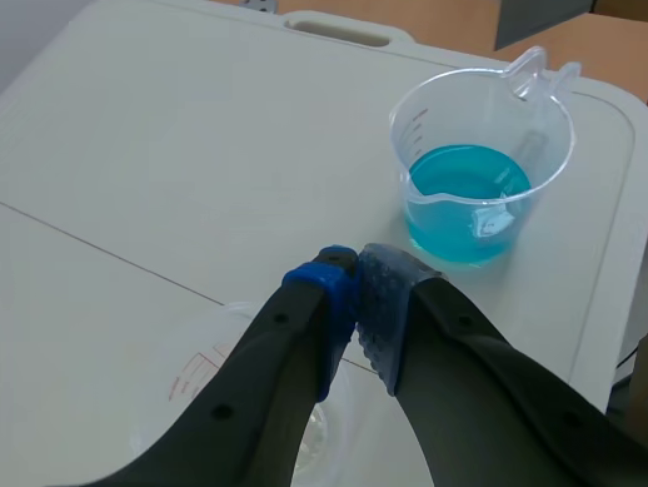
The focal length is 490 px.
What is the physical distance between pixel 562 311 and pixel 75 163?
15.05 inches

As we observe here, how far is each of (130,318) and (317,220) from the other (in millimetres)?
144

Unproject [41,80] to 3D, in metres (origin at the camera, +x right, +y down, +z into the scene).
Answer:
(-0.270, -0.156, 0.462)

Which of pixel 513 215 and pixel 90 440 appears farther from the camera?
pixel 90 440

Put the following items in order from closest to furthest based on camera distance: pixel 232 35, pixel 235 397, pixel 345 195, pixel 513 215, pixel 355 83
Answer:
1. pixel 235 397
2. pixel 513 215
3. pixel 345 195
4. pixel 355 83
5. pixel 232 35

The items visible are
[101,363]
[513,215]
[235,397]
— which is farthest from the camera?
[101,363]

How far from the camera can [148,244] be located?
14.01 inches

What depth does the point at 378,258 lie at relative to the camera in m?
0.119

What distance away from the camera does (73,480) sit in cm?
28.2

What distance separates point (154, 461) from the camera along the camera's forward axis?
5.9cm

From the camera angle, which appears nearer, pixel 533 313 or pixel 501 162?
pixel 533 313

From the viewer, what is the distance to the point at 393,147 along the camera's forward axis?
0.270m

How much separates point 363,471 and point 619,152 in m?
0.271

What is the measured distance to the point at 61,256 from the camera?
36.2 centimetres

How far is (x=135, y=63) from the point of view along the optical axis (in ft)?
1.503

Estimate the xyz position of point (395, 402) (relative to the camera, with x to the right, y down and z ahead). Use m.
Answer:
(0.041, 0.091, 0.280)

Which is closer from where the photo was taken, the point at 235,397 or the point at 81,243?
the point at 235,397

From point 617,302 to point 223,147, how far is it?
0.968 feet

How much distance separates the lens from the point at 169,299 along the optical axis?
0.332 meters

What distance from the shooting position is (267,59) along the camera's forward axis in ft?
1.434

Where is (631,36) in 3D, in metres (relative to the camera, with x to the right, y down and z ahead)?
(0.420, -0.283, 0.680)

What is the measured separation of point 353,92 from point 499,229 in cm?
18.7

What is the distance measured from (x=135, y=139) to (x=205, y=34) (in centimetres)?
13.3
